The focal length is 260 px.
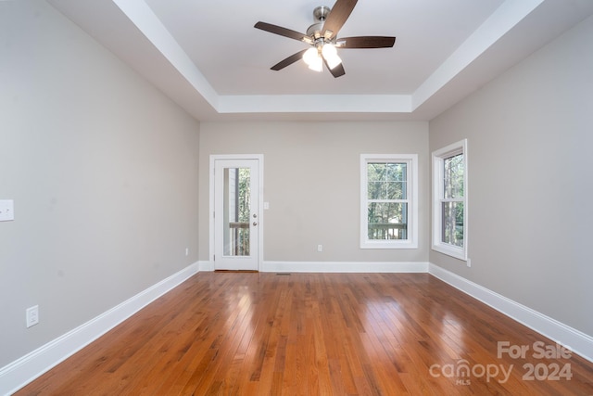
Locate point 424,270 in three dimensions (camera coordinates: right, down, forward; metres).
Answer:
(2.21, 1.24, 4.53)

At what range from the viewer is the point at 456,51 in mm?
2912

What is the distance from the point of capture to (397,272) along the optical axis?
4.52 m

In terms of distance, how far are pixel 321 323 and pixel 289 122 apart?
3.27 m

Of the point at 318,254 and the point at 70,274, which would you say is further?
the point at 318,254

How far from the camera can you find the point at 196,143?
4.55 metres

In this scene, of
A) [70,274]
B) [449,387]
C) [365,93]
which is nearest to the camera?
[449,387]

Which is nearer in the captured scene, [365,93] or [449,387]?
[449,387]

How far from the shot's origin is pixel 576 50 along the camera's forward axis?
2.14m

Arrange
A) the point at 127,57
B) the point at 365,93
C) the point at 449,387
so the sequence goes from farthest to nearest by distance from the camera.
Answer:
the point at 365,93 → the point at 127,57 → the point at 449,387

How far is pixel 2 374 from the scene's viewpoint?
62.5 inches

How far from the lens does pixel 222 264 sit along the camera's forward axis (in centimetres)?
461

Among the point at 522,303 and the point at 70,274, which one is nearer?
the point at 70,274

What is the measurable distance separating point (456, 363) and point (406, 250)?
2.70 m

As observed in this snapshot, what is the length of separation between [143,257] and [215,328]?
1.27 meters

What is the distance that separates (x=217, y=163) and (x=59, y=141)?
2677mm

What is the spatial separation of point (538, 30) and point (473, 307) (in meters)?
2.77

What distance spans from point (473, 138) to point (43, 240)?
14.7 ft

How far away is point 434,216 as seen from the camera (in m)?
4.38

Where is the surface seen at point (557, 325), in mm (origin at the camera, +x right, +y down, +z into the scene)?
(2236, 1096, 2258)

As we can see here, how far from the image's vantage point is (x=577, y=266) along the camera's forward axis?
6.98 feet

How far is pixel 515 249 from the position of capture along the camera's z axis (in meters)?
2.74

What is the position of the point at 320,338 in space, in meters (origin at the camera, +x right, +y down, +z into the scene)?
(0.21, 1.23, 2.31)
